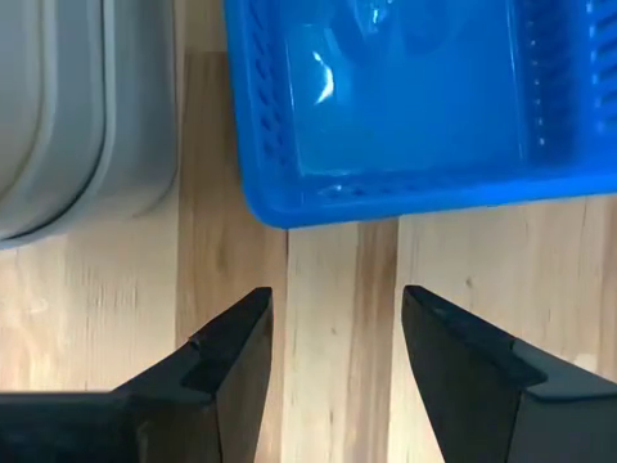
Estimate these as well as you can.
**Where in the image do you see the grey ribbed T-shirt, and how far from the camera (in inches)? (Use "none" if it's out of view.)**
none

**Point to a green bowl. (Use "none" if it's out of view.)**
none

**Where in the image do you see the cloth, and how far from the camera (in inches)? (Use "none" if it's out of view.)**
none

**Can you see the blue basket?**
yes

